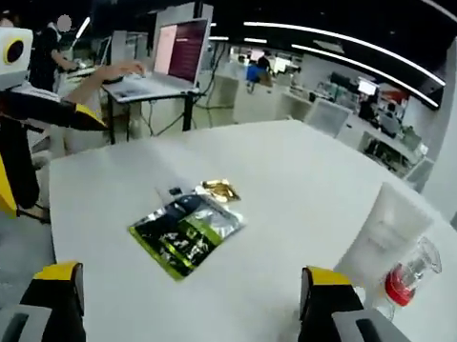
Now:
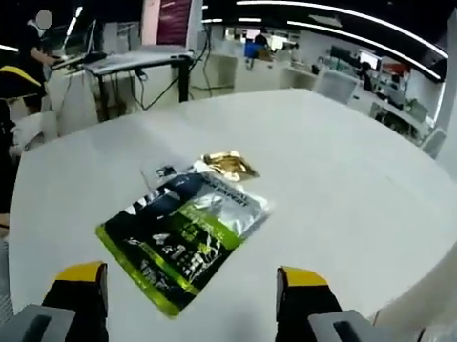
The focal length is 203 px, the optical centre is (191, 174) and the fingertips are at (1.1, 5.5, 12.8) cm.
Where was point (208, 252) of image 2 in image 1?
[202, 245]
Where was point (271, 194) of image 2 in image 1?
[247, 213]
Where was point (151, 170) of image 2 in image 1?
[163, 189]
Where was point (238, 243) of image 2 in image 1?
[220, 242]
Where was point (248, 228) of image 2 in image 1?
[229, 233]
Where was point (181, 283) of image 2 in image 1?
[185, 262]
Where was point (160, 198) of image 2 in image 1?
[172, 210]
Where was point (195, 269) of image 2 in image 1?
[194, 255]
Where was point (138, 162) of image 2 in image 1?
[152, 181]
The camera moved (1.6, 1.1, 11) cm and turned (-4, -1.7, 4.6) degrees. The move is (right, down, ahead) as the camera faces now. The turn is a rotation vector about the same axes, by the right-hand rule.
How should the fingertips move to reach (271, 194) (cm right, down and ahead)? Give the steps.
Same point in image 1: (247, 213)
Lens distortion: small
Without the rotation = (247, 213) rotated by (4, 1.7, -4.6) degrees = (255, 194)
Parallax in x = 255 - 271 = -16 px
Pixels from centre = 255 - 191 = 64 px
Depth = (focal length · move right - pixels from centre · move ahead) / parallax = (203 · 1.6 - 64 · 11) / (-16) = (324.8 - 704) / (-16) = -379.2 / (-16) = 23.7 cm
Right of the camera ≈ 9.9 cm
Down from the camera ≈ 2.5 cm
Offset = (right, down, depth) - fingertips = (9.9, 2.5, 23.7) - (1.1, 5.5, 12.8) = (8.8, -3.0, 10.9) cm
Would the fingertips close on that exact spot? no
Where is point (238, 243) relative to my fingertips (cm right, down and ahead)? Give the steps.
Same point in image 1: (220, 242)
Lens distortion: small
Without the rotation = (220, 242) rotated by (4, 1.7, -4.6) degrees = (230, 224)
Parallax in y = 224 - 243 = -19 px
Pixels from centre = 224 - 174 = 50 px
Depth = (focal length · move down - pixels from centre · move ahead) / parallax = (203 · 1.1 - 50 · 11) / (-19) = (223.3 - 550) / (-19) = -326.7 / (-19) = 17.2 cm
Right of the camera ≈ 4.2 cm
Down from the camera ≈ 6.2 cm
Offset = (right, down, depth) - fingertips = (4.2, 6.2, 17.2) - (1.1, 5.5, 12.8) = (3.1, 0.7, 4.4) cm
Would the fingertips close on that exact spot? no
